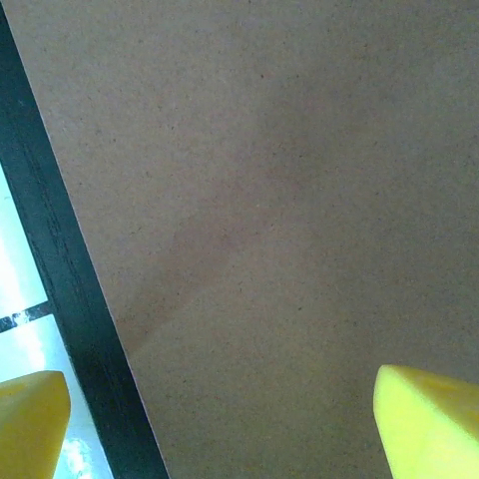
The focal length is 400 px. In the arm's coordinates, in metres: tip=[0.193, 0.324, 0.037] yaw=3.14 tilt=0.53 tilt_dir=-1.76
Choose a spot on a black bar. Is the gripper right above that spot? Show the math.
Black bar: pixel (42, 200)
Where the gripper would land: (211, 365)
Error right in the image ≈ -0.048 m
Error up in the image ≈ 0.050 m
Image right, in the arm's axes = (cos(yaw), sin(yaw)) = (cos(3.14), sin(3.14)) = (-1.000, 0.002)
Image up, in the arm's axes = (-sin(yaw), cos(yaw)) = (-0.002, -1.000)
Move = error right × image right + error up × image up = -0.048 × (-1.000, 0.002) + 0.050 × (-0.002, -1.000) = (0.048, -0.050) m
New position = tip + move = (0.193, 0.324) + (0.048, -0.050) = (0.241, 0.274) m
Distance to move = √(0.048² + (-0.050)²) = 0.069 m
Lined up (within 0.02 m)? 0.069 ≥ 0.02, so no
